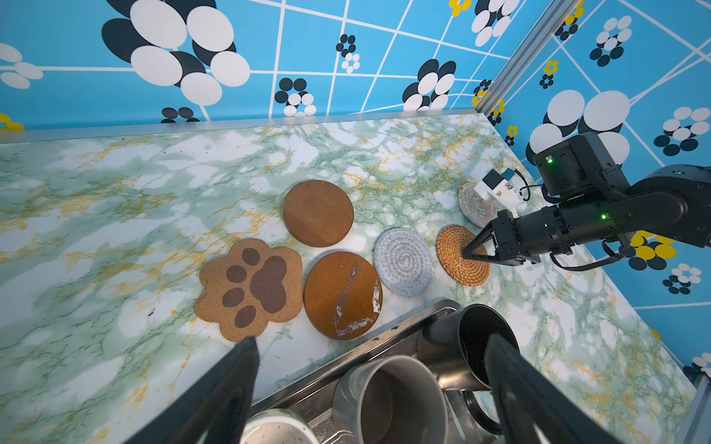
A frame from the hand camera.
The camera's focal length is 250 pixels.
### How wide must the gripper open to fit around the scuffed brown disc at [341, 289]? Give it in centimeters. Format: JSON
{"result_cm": 10.7}

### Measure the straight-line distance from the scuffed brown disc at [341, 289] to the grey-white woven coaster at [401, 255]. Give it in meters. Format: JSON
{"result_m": 0.114}

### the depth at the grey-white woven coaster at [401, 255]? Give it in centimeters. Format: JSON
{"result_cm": 40.4}

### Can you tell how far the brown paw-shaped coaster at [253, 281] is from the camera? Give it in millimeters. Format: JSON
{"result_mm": 314}

